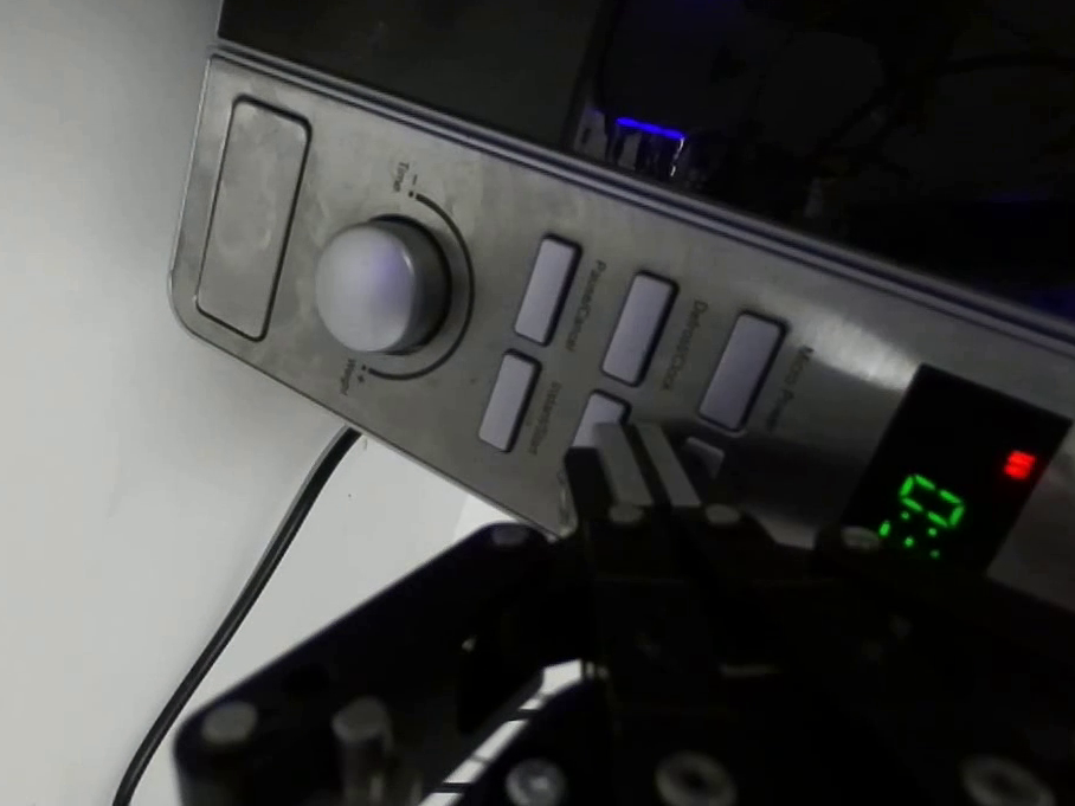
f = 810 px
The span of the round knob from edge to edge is 3.2 cm.
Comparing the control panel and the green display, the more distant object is the control panel.
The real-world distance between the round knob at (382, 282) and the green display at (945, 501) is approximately 11.8 cm.
